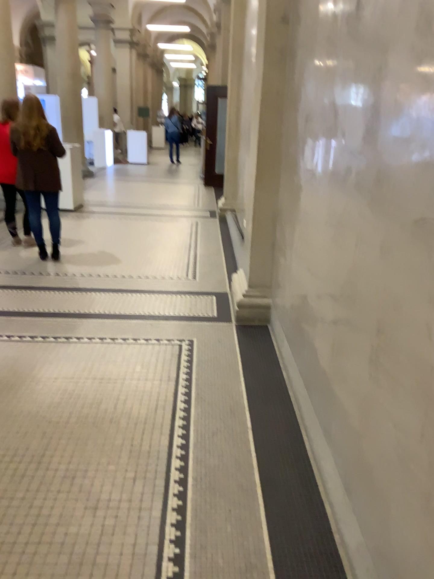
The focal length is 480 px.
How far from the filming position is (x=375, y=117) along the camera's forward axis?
1.54 meters

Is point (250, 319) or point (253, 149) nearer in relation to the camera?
point (253, 149)

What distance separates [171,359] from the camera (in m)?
3.22

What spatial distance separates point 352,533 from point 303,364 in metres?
0.92

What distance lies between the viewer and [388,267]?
1415 mm

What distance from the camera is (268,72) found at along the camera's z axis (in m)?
3.24

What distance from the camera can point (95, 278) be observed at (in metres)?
4.67

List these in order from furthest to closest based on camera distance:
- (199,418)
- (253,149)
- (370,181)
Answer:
(253,149) → (199,418) → (370,181)

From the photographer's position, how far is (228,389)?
2.89 metres

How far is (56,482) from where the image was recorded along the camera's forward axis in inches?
82.7

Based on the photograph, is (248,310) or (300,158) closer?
(300,158)

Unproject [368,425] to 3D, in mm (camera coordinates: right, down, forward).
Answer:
(482, 440, 1545)

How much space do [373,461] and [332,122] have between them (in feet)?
4.43

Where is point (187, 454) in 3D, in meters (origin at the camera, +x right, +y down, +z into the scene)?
(-0.15, 0.80, 2.31)

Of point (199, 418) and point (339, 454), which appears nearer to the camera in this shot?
point (339, 454)

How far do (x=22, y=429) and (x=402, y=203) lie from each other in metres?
2.08

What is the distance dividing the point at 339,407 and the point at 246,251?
6.75 ft

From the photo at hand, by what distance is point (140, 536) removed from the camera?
1.85 meters

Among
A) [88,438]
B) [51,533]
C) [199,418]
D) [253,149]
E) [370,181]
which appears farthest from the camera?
[253,149]

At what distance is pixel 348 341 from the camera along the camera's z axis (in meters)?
1.78

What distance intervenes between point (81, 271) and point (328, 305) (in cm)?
336

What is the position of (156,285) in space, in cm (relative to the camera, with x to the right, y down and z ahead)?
(-58, -3, 452)

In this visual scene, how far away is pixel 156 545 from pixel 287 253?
172 centimetres
